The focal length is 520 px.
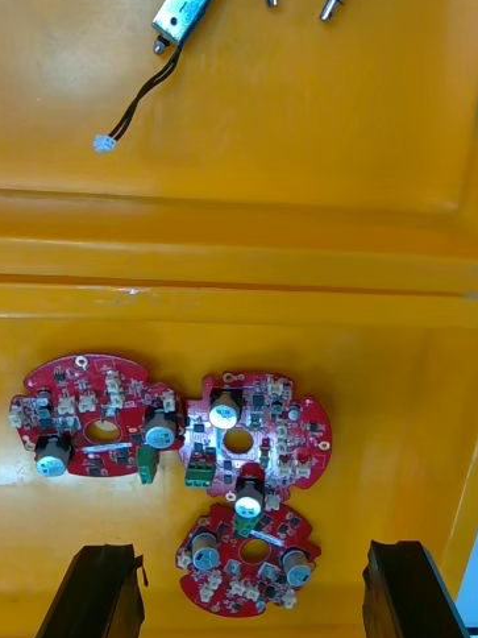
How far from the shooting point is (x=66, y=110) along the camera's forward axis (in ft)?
0.773

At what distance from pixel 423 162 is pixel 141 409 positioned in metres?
0.195

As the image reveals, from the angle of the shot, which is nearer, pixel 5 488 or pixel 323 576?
pixel 5 488

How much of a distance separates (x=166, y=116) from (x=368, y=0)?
10.3 centimetres

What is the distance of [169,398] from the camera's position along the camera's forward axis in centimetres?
27.9

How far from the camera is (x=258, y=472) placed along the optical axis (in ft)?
1.015

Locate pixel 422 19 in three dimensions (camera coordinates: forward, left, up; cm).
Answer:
(22.6, -8.2, 13.4)

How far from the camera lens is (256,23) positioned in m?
0.225

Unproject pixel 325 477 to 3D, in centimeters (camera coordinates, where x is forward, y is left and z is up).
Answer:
(32.4, -5.5, -10.0)

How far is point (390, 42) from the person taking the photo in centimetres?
22.9

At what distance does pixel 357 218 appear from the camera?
252 millimetres

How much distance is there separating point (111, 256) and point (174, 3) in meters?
0.109

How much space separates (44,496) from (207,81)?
0.255m

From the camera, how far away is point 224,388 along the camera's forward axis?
0.944ft

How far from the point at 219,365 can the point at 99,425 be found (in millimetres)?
77

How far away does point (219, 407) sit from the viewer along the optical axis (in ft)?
0.908

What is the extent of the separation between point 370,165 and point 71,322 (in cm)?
17.2

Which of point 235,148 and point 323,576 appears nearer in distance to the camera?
point 235,148

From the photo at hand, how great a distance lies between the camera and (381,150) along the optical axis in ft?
0.815

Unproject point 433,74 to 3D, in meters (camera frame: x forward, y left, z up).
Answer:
(0.236, -0.091, 0.114)

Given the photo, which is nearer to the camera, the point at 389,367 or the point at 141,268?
the point at 141,268

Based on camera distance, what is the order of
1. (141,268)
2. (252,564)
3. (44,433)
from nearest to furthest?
(141,268), (44,433), (252,564)

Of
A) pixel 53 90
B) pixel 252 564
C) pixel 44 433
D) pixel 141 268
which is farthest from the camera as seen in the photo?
pixel 252 564
